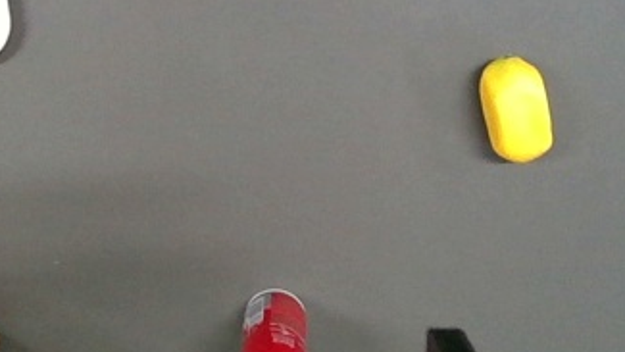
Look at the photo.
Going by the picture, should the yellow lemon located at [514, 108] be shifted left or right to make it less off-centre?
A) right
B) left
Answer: B) left
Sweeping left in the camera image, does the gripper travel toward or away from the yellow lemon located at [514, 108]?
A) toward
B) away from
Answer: B) away from
